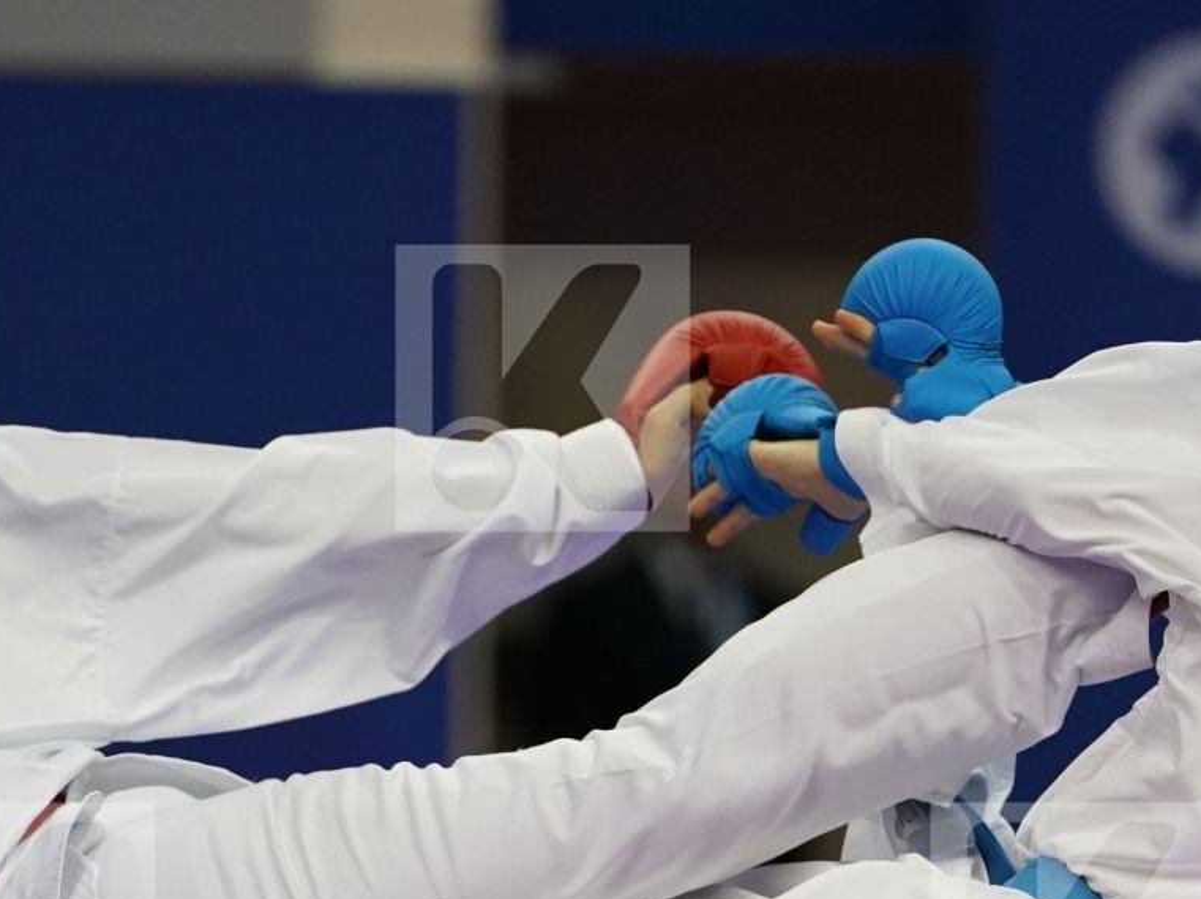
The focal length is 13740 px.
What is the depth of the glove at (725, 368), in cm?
960.0
